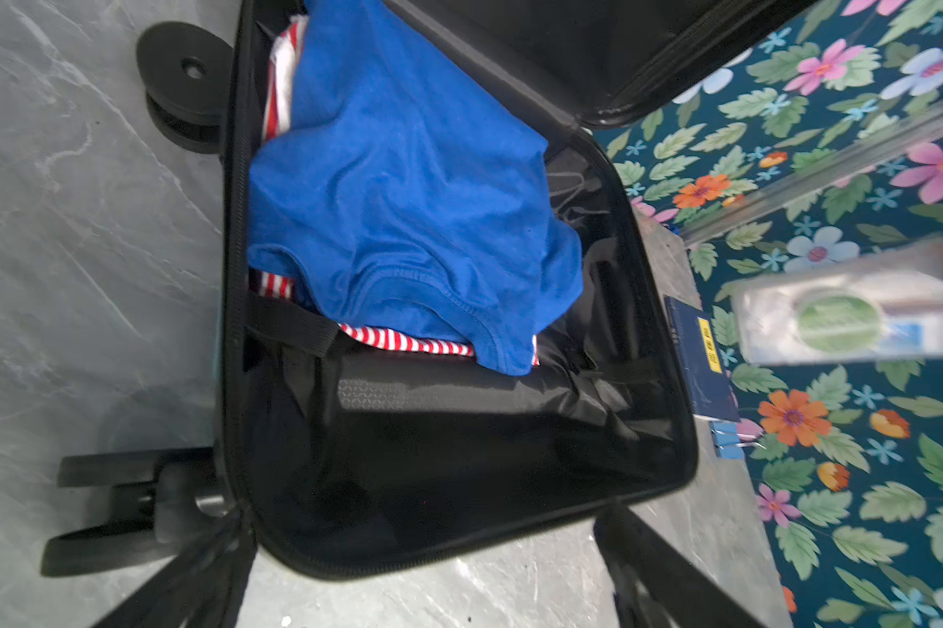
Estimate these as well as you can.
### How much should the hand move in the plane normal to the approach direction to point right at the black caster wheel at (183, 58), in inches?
left: 6.0, up: 4.9

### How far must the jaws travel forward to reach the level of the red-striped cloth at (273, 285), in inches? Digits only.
4.5

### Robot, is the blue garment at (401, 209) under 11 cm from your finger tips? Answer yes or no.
no

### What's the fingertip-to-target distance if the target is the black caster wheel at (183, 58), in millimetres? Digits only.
285

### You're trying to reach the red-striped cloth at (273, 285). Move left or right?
left

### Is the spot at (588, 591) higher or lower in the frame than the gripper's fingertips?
lower

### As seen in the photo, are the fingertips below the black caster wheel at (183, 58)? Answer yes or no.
yes

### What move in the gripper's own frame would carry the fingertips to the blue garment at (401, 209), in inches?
left: 0.8, up: 1.6, forward: 7.5

